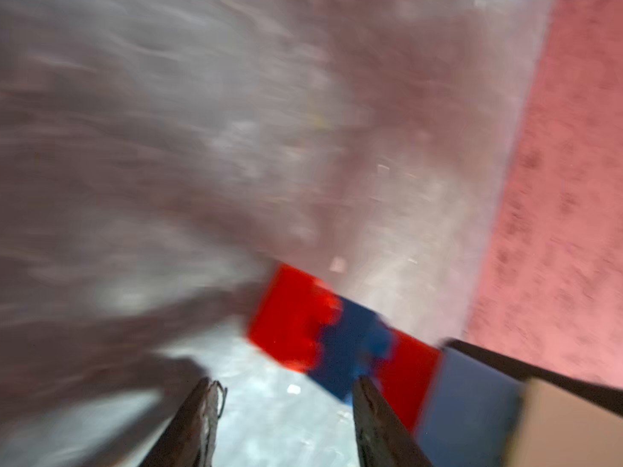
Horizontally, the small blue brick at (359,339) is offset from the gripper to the right.
